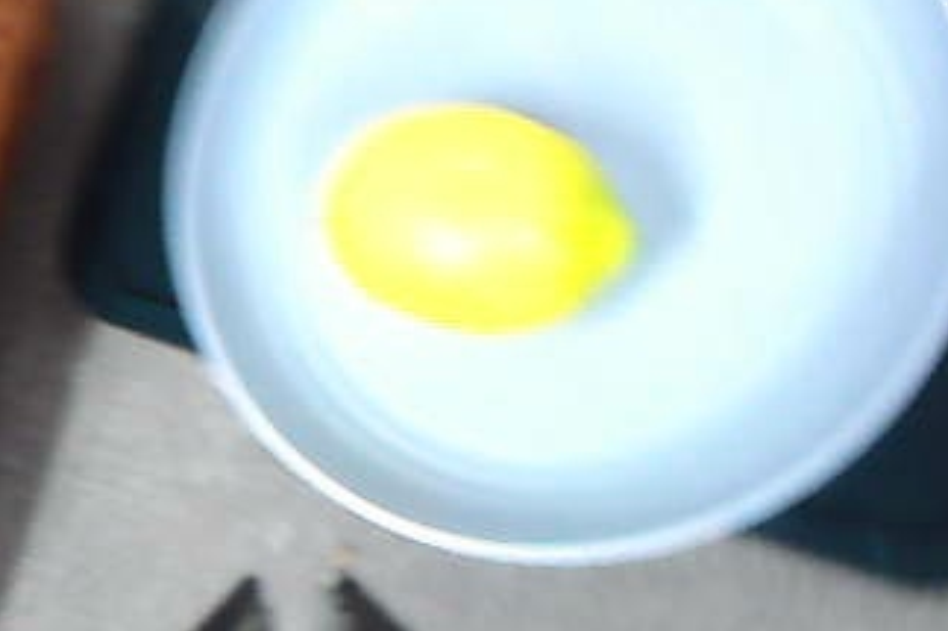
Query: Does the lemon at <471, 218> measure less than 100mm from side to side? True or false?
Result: True.
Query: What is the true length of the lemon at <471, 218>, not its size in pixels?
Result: At full length, the lemon at <471, 218> measures close to 76mm.
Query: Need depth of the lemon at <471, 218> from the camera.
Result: The lemon at <471, 218> sits 308mm from the camera.
